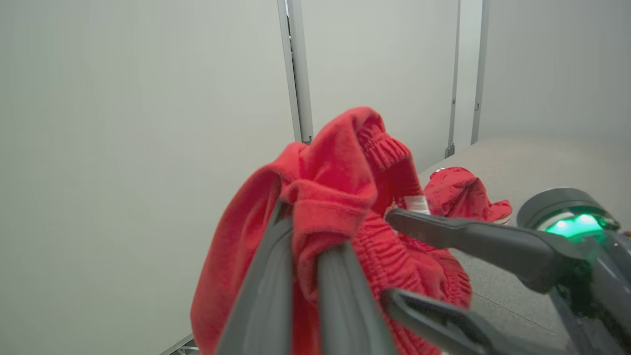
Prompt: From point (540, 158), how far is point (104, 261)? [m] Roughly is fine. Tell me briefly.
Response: Best guess: 1.24 m.

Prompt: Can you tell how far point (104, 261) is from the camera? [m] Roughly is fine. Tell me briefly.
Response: Approximately 0.51 m.

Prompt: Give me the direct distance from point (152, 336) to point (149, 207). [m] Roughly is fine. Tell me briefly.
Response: Best guess: 0.34 m.

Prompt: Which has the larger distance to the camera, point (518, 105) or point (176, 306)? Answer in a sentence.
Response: My answer is point (518, 105).

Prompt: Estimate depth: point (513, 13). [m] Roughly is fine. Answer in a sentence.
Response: It's 1.03 m away.

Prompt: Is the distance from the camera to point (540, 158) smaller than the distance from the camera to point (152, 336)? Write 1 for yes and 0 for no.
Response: 0

